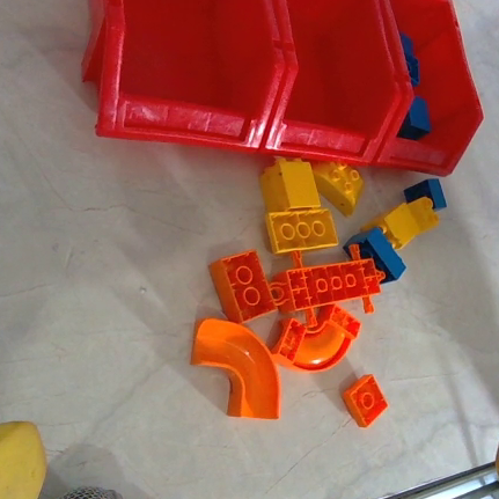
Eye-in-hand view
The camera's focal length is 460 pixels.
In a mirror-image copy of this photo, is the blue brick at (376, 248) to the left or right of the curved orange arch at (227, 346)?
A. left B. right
A
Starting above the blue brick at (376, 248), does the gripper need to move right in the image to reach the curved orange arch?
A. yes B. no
B
